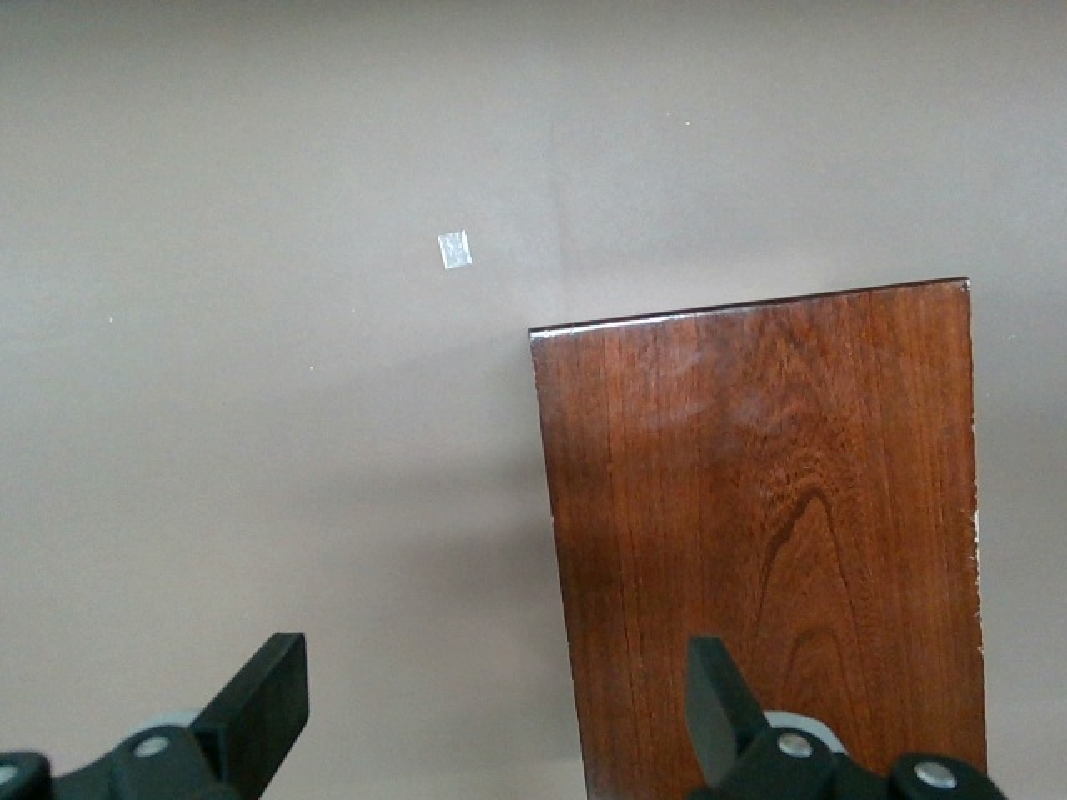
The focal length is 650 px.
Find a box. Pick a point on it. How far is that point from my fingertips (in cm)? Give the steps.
Where the fingertips would meet: at (498, 651), depth ≈ 16.4 cm
Box: at (767, 534), depth ≈ 38.3 cm
Forward = object depth − fingertip depth = 38.3 − 16.4 = 21.9 cm
Right of the fingertips ≈ 14.6 cm
Down from the fingertips ≈ 1.3 cm
Total distance = √(forward² + right² + down²) = √(21.9² + 14.6² + 1.3²) = 26.4 cm
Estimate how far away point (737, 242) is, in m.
0.565
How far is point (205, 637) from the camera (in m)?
0.609
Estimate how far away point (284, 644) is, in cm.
14.2
